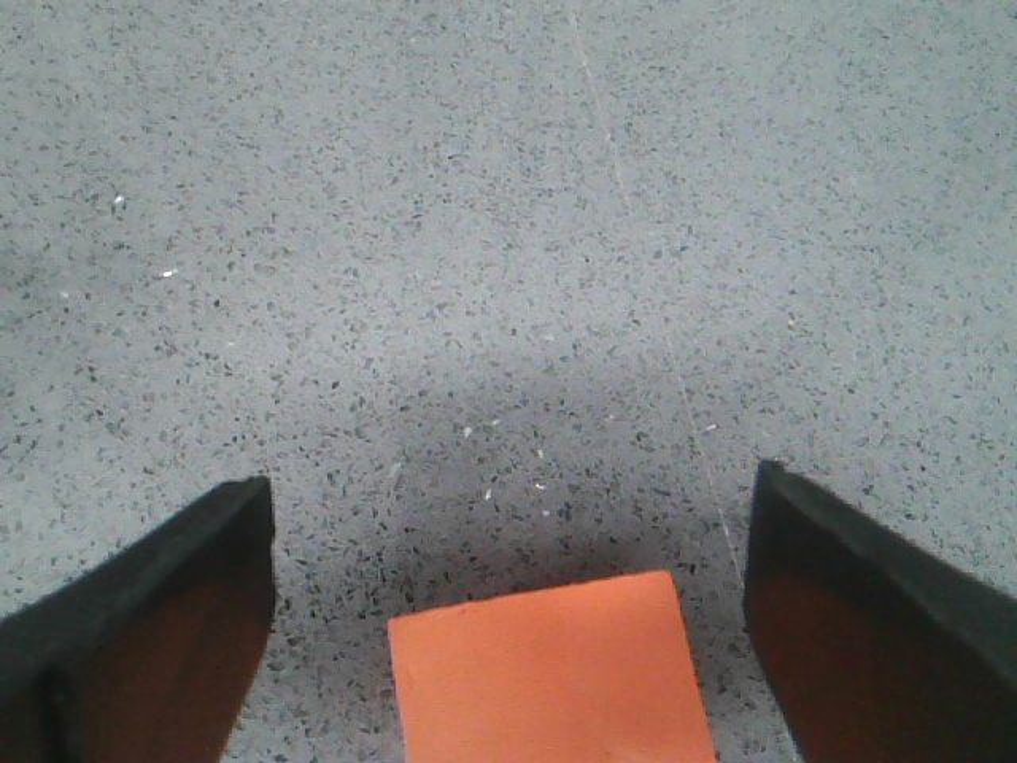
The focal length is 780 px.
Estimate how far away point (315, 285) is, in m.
0.251
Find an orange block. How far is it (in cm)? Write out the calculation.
Pixel: (574, 674)
Endpoints: (401, 708), (692, 665)
Span in pixels = sqrt((692 - 401)**2 + (708 - 665)**2) = 294 px
True span ~ 5.7 cm
Distance = focal length * true span / span in pixels = 780 * 5.7 / 294 = 15.1 cm
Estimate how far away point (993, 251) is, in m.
0.290
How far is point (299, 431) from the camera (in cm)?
22.9
